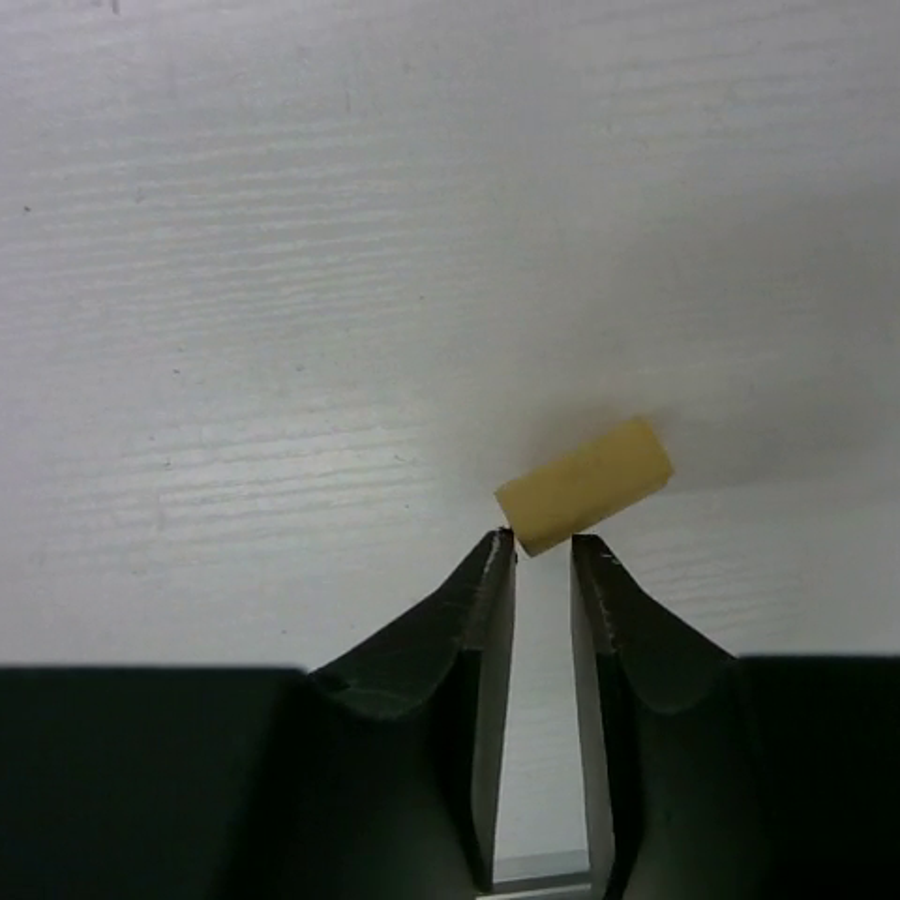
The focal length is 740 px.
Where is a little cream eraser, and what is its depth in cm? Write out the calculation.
Position in the image: (587, 484)
Edge pixels: (509, 526), (663, 444)
Span in the image = √((663 − 509)² + (526 − 444)²) = 174 px
Actual span ≈ 3.4 cm
Depth = focal length × actual span / span in the image = 740 × 3.4 / 174 = 14.5 cm
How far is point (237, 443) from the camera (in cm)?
15.4
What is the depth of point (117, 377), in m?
0.147
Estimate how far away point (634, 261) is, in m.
0.142
